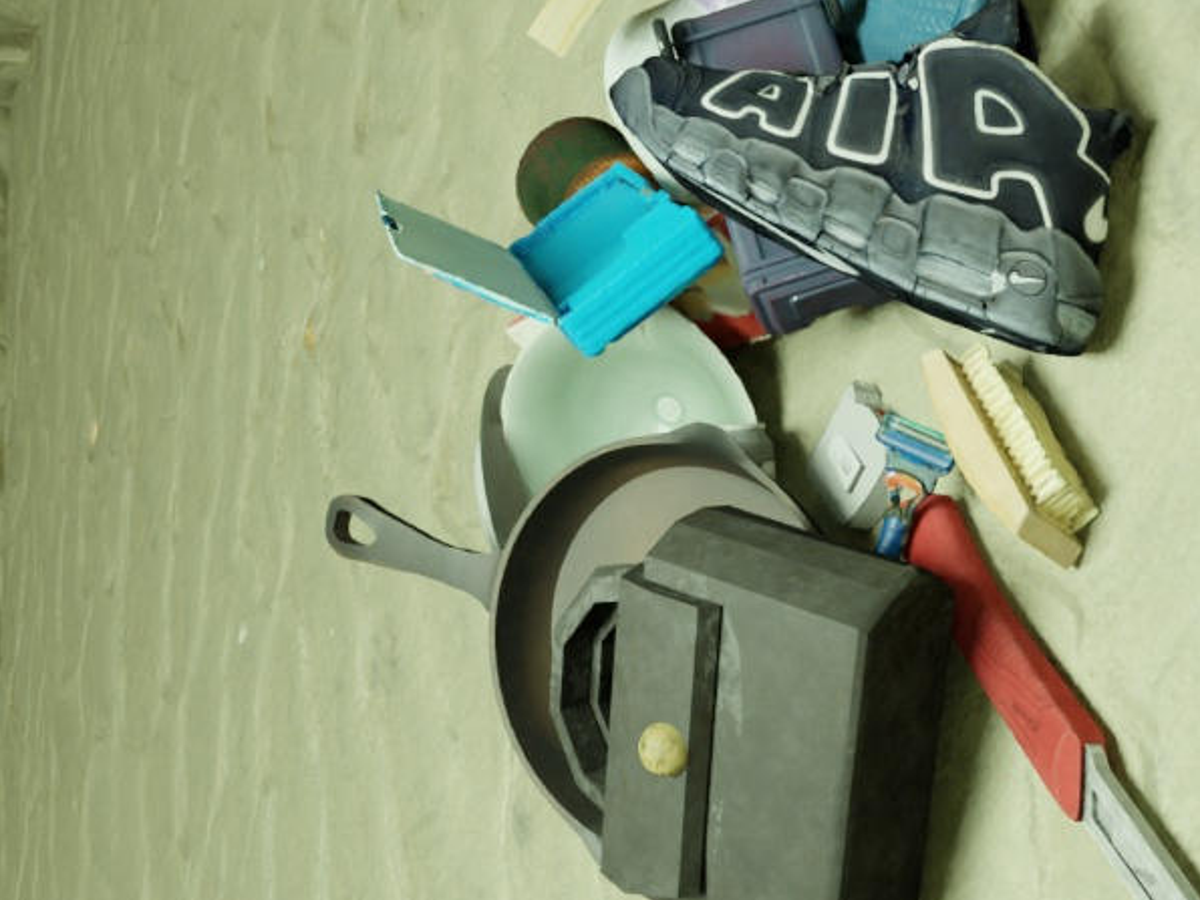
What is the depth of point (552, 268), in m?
0.97
